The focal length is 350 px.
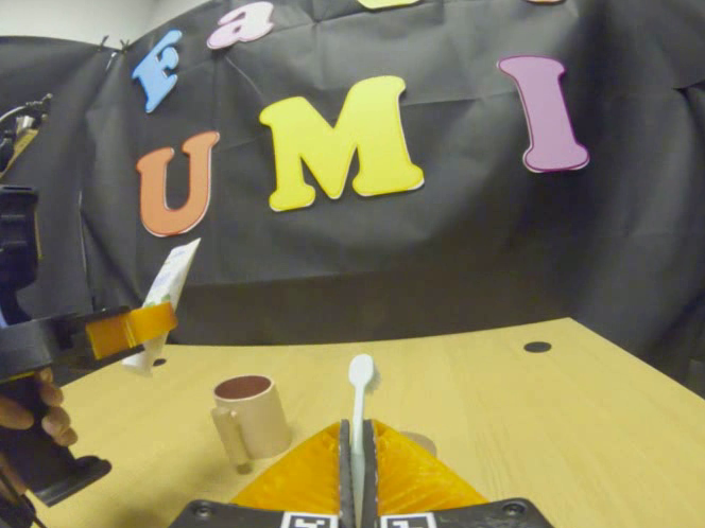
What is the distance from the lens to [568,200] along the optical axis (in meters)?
0.60

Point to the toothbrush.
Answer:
[359, 390]

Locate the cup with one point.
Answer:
(252,417)

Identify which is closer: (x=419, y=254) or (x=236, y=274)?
(x=419, y=254)

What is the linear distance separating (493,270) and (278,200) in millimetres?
525

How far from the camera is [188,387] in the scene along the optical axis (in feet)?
1.92

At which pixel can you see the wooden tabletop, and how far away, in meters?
(590,433), 0.273 meters

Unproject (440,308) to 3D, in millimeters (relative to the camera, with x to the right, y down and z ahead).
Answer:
(194, 110, 726)

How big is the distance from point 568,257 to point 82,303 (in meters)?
1.47

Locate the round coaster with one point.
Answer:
[424,440]

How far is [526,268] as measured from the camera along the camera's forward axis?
2.169 feet

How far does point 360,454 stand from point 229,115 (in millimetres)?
957

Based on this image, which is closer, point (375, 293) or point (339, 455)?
point (339, 455)

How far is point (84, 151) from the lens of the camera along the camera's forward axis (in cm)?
91.2

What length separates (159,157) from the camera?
87.7cm

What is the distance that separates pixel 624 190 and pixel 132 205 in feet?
4.47

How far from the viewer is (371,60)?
69.4cm

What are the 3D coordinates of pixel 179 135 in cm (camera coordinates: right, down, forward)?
(-51.9, -44.1, 85.7)

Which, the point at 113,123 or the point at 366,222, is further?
the point at 113,123

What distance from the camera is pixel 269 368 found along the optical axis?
2.212 ft

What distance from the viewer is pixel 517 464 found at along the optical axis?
0.27 m
